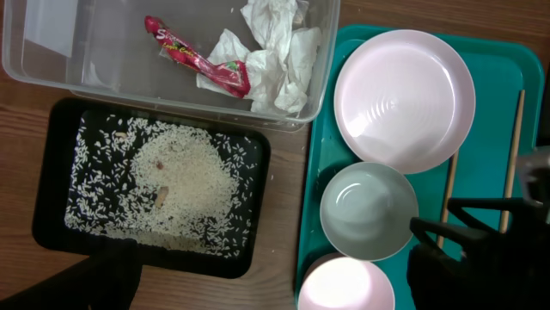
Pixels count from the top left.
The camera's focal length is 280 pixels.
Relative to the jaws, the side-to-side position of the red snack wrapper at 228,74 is 5.8 centimeters to the left.
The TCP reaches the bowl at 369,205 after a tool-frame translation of 12.8 centimeters to the right, 15.5 centimeters down and 24.1 centimeters forward.
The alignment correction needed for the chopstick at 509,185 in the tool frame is 32.6 centimeters to the right and 13.5 centimeters down.
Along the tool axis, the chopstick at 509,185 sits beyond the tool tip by 25.8 centimeters.
